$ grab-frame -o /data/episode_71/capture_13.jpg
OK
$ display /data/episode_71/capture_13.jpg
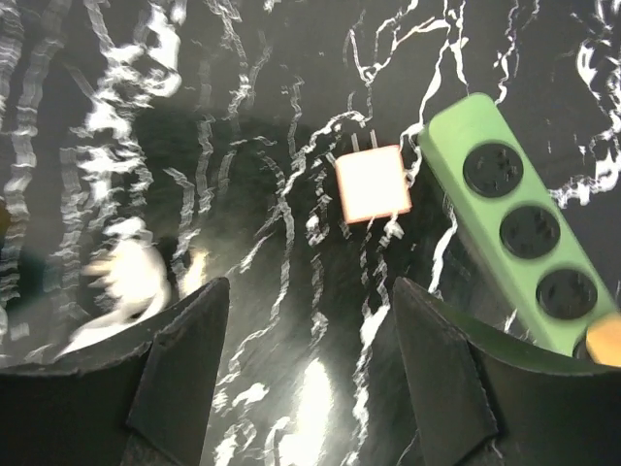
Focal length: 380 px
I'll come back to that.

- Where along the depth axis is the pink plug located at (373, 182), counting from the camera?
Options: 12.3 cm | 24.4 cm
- 24.4 cm
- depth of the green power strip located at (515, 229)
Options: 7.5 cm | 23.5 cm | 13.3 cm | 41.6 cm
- 23.5 cm
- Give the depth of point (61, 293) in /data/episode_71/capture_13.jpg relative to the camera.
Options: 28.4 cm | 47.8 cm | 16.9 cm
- 28.4 cm
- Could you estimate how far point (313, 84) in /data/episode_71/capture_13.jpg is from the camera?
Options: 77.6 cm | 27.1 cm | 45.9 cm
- 27.1 cm
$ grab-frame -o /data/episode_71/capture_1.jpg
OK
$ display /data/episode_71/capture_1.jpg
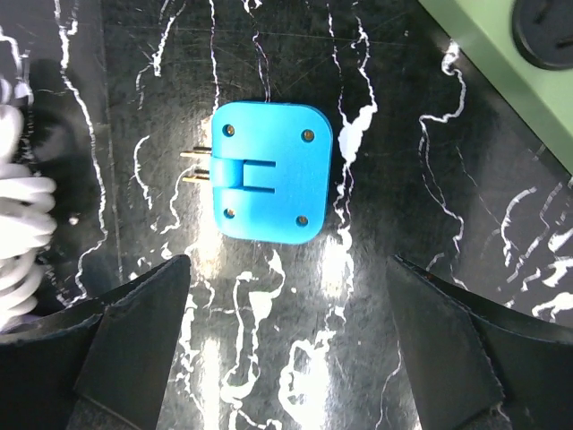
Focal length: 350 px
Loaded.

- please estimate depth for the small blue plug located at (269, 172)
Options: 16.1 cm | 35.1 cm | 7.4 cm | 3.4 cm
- 16.1 cm
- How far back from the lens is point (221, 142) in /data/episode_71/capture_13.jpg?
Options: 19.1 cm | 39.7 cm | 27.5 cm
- 27.5 cm
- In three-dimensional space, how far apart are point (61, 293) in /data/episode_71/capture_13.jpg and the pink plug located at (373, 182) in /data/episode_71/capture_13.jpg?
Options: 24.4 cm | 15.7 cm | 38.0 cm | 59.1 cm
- 24.4 cm
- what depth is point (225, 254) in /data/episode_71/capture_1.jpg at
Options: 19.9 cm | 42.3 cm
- 19.9 cm
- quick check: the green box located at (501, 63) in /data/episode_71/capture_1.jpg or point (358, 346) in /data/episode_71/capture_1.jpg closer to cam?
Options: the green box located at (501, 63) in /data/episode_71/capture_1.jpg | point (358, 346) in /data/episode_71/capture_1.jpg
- the green box located at (501, 63) in /data/episode_71/capture_1.jpg
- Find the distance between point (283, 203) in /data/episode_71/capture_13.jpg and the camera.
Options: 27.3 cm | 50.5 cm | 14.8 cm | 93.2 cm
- 27.3 cm
